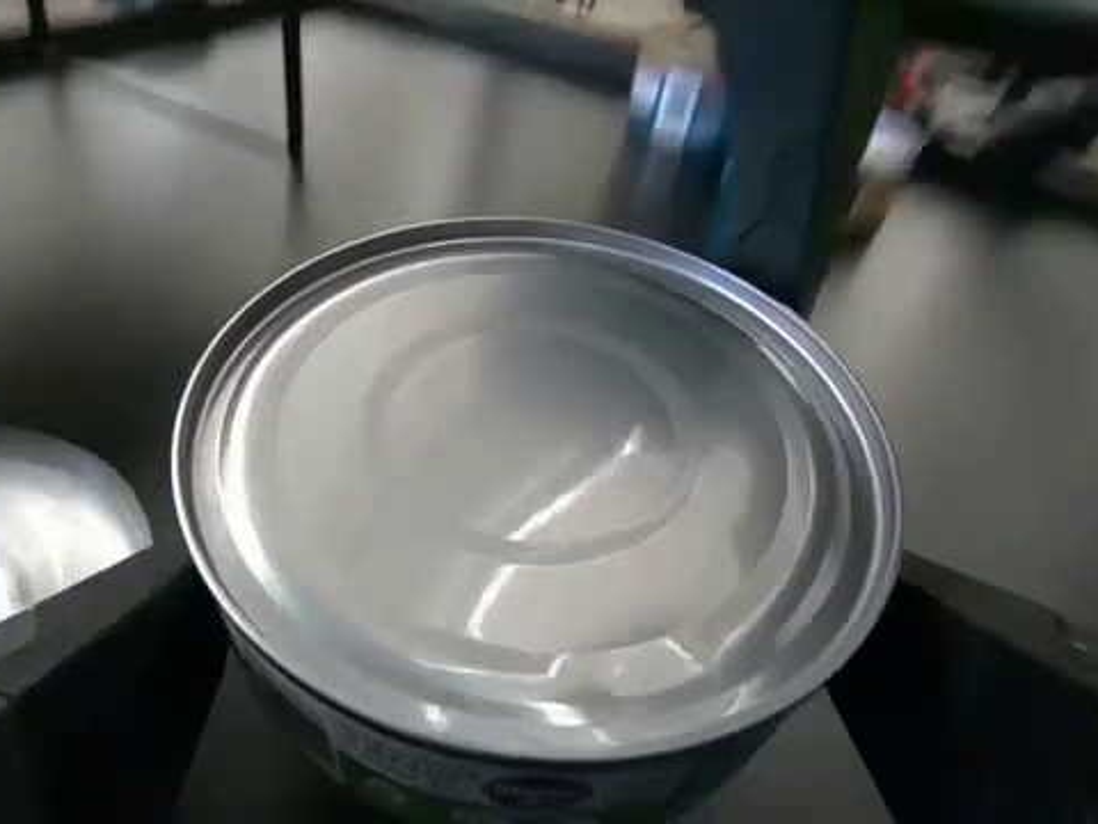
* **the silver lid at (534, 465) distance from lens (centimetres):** 8.8
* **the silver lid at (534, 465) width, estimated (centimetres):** 8.1
